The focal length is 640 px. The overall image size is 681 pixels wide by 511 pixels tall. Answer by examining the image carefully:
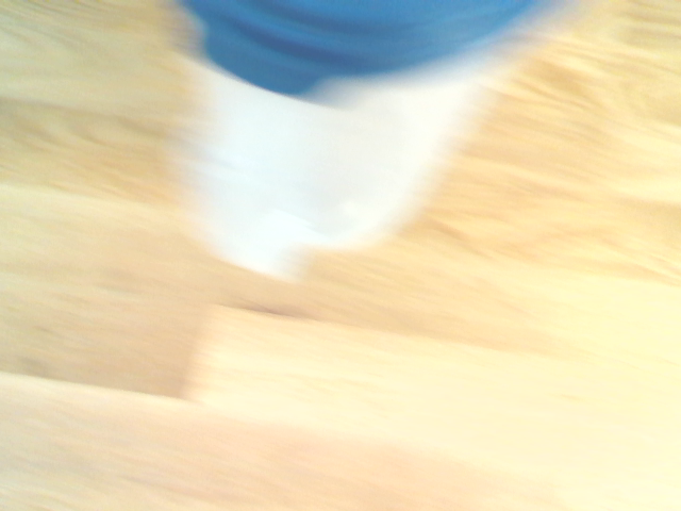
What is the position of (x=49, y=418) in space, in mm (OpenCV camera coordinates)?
(-146, 85, 326)

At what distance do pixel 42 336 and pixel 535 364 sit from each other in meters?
0.258

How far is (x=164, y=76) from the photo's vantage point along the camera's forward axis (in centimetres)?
37.4

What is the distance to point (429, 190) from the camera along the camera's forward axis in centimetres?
36.5

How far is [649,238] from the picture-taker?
0.363 meters

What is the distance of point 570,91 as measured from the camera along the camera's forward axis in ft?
1.255

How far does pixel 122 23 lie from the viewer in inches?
15.04

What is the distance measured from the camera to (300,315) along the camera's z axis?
0.344m

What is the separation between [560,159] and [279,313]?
0.183 meters

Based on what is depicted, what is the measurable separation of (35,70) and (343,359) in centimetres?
24.1

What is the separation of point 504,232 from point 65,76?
26.6 cm

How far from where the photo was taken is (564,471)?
33.2cm

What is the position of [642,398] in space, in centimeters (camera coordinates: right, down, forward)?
(15.8, 7.9, 34.3)

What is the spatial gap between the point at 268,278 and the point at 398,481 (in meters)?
0.124

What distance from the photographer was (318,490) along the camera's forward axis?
0.323m

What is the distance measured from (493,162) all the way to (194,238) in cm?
17.4

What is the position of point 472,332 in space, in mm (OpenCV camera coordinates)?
(70, 45, 347)

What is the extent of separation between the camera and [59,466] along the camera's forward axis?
0.320 metres
